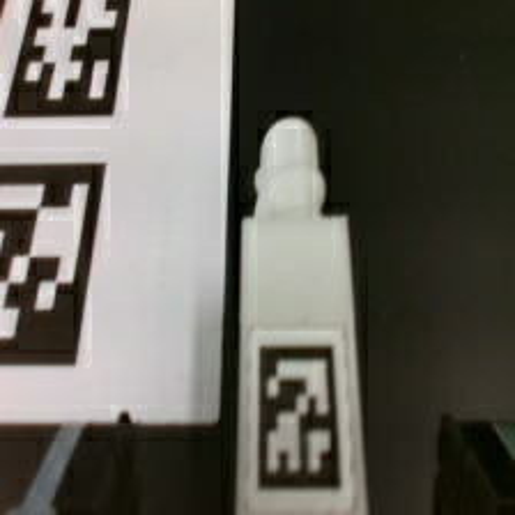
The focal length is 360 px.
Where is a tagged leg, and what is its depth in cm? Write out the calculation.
Position in the image: (293, 323)
Opposite edges: (240, 316), (352, 316)
Apparent size = 352 − 240 = 112 px
Actual size ≈ 3.0 cm
Depth = focal length × actual size / apparent size = 360 × 3.0 / 112 = 9.6 cm
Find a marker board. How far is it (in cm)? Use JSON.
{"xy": [116, 231], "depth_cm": 13.8}
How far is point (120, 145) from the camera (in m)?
0.150
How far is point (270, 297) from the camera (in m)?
0.099
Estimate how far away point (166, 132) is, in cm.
15.1
